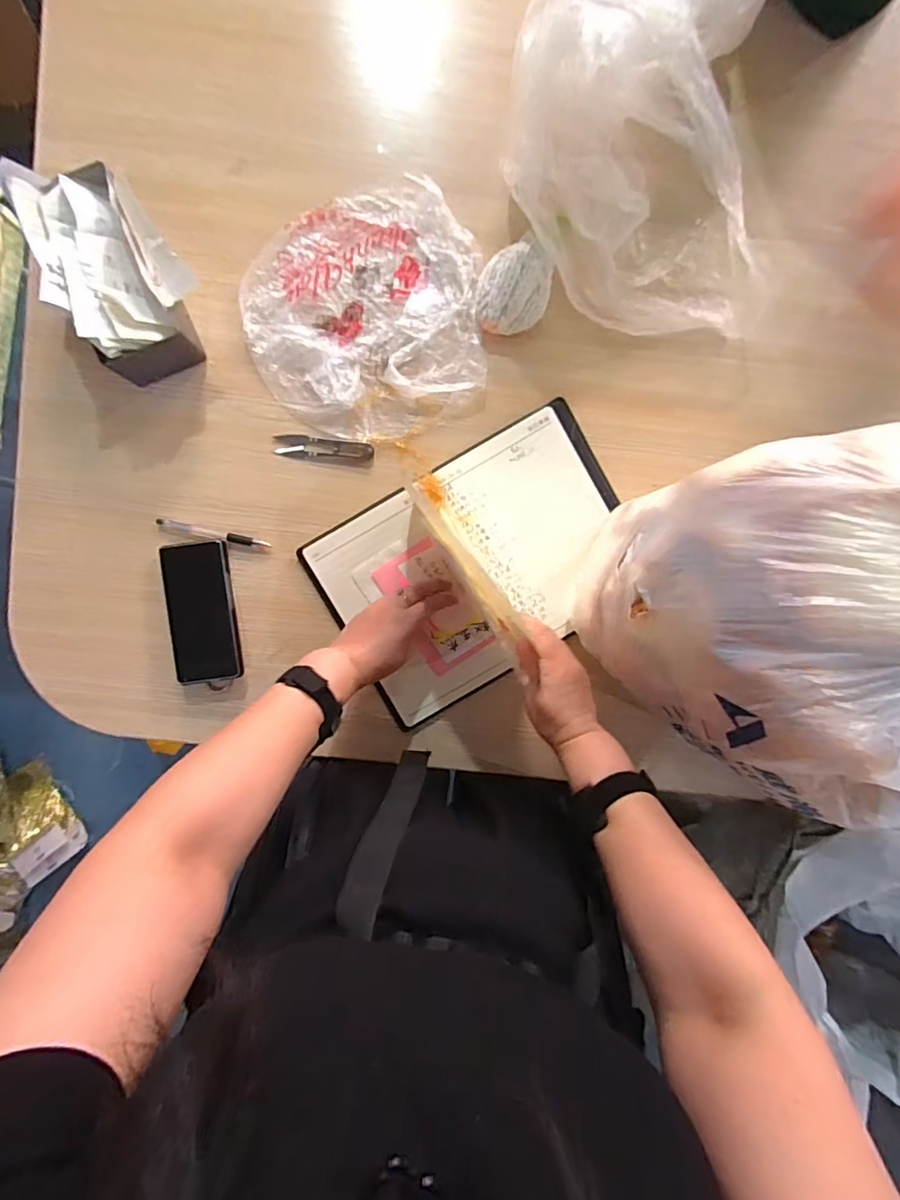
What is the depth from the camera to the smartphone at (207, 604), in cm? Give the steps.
Opposite edges: (191, 541), (211, 683)
Physical size across the view ≈ 16.6 cm
Size in the image = √((211 − 191)² + (683 − 541)²) = 143 px
Focal length ≈ 530 px
Distance from the camera = focal length × physical size ÷ size in the image = 530 × 16.6 ÷ 143 = 61.5 cm
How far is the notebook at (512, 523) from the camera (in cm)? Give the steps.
Opposite edges: (339, 625), (602, 470)
Physical size across the view ≈ 36.1 cm
Size in the image = √((602 − 339)² + (625 − 470)²) = 305 px
Distance from the camera = focal length × physical size ÷ size in the image = 530 × 36.1 ÷ 305 = 62.7 cm
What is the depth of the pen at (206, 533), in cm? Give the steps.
Opposite edges: (155, 524), (270, 547)
Physical size across the view ≈ 13.9 cm
Size in the image = √((270 − 155)² + (547 − 524)²) = 117 px
Distance from the camera = focal length × physical size ÷ size in the image = 530 × 13.9 ÷ 117 = 63.0 cm
